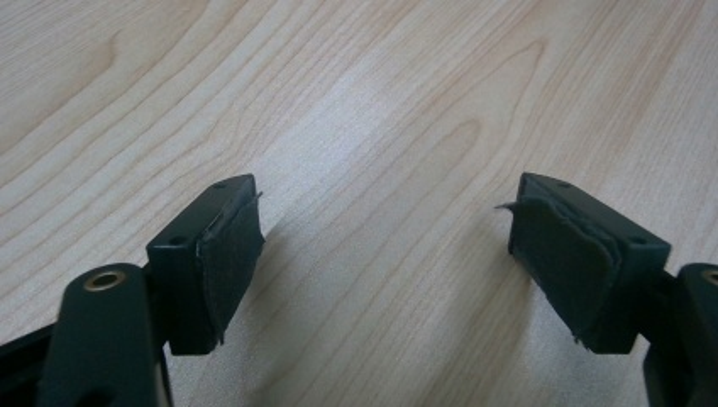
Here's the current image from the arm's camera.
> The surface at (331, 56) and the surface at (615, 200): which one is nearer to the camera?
It's the surface at (615, 200).
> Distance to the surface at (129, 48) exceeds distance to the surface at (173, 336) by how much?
The surface at (129, 48) is 73 millimetres farther back.
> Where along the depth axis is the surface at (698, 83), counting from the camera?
The surface at (698, 83) sits about 134 millimetres away.
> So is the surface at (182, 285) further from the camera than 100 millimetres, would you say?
no
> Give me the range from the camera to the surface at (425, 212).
The camera is 111 millimetres from the surface at (425, 212).
